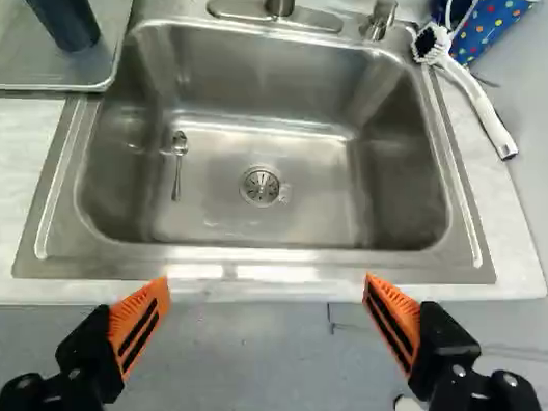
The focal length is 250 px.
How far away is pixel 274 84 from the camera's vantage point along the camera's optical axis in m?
0.570

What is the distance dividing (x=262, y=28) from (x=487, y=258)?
54.1 cm

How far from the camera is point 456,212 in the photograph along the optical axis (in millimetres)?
397

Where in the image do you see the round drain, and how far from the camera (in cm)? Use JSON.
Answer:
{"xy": [261, 187], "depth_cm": 59.4}

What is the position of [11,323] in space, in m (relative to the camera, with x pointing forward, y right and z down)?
(0.868, -1.019, 0.456)

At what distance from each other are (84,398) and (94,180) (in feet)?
1.052

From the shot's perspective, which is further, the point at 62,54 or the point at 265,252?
the point at 62,54

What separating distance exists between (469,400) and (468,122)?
0.529 metres

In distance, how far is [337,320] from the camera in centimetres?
106.8

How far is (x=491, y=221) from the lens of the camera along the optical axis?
15.82 inches

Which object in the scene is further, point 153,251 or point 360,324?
point 360,324

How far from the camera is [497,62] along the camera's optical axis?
0.490 m

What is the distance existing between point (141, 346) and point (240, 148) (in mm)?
533

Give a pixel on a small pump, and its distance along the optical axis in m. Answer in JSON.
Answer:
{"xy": [381, 18], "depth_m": 0.494}

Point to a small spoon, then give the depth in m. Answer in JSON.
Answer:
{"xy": [179, 162], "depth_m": 0.576}

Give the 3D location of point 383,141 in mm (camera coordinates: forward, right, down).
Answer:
(581, 245, -141)

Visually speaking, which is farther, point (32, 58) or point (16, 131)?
point (32, 58)

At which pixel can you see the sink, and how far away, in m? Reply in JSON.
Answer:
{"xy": [234, 216], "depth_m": 0.553}

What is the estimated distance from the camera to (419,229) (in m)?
0.428

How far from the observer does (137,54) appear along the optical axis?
450 millimetres

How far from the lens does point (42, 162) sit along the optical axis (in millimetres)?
313

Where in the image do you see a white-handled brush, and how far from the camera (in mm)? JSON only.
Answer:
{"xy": [478, 100], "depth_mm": 480}

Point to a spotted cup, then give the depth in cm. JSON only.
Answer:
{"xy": [498, 14], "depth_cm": 43.1}
